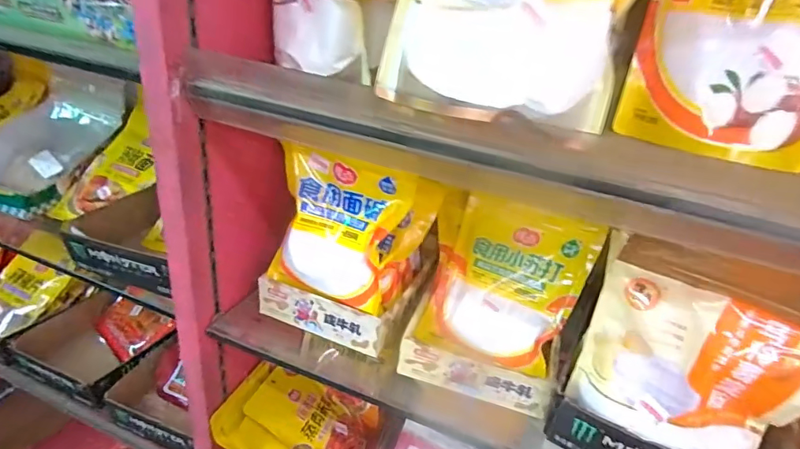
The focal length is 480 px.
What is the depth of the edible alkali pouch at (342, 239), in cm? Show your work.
Edge pixels: (352, 160), (318, 296)
Real size ≈ 14.0 cm
Size in pixels = √((352 - 318)² + (296 - 160)²) = 140 px
Distance from the camera = focal length · real size / size in pixels = 480 · 14.0 / 140 = 48.0 cm
